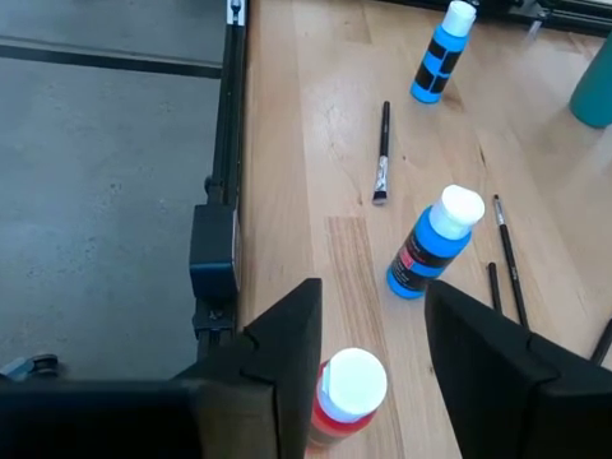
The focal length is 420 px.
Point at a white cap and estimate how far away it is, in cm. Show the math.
Location: (355, 375)
Opposite edges: (346, 423), (361, 349)
Size in the image = √((361 - 346)² + (423 - 349)²) = 76 px
Actual size ≈ 3.1 cm
Depth = focal length × actual size / size in the image = 420 × 3.1 / 76 = 17.1 cm
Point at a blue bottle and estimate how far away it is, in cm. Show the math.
Location: (436, 241)
Opposite edges: (414, 228), (455, 256)
Size in the image = √((455 - 414)² + (256 - 228)²) = 50 px
Actual size ≈ 3.1 cm
Depth = focal length × actual size / size in the image = 420 × 3.1 / 50 = 26.0 cm
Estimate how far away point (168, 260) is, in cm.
114.0
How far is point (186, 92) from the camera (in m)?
1.53
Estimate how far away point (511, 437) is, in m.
0.06
